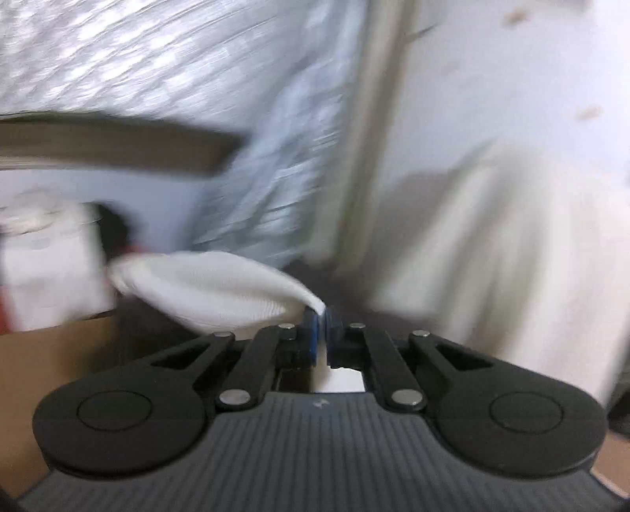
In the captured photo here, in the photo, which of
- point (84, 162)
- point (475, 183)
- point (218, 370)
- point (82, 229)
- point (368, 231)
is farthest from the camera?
point (368, 231)

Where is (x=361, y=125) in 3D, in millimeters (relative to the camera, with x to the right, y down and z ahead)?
(151, -478, 946)

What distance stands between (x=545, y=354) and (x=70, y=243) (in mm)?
1027

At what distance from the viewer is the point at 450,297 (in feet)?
2.557

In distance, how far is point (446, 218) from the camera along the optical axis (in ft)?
2.654

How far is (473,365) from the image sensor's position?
0.079 meters

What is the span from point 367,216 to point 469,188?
398 millimetres

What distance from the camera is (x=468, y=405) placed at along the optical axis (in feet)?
0.185

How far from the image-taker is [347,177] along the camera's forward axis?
3.284 feet

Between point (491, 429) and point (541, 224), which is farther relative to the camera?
point (541, 224)

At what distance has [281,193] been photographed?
0.936m

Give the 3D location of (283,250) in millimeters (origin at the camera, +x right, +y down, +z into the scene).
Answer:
(-123, -40, 1025)

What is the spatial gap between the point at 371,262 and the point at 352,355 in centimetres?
103.4

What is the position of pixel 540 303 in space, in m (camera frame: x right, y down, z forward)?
(0.558, 0.105, 0.579)

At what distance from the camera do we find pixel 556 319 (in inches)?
21.38

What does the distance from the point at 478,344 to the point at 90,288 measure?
895mm

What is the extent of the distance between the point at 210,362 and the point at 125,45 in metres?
0.686

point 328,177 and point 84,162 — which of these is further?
point 328,177

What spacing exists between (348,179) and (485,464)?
3.358ft

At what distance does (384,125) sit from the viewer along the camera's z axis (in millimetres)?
993

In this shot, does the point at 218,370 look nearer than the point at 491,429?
No

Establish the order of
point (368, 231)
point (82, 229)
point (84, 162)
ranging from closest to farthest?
1. point (82, 229)
2. point (84, 162)
3. point (368, 231)

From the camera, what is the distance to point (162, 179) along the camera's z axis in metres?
0.707
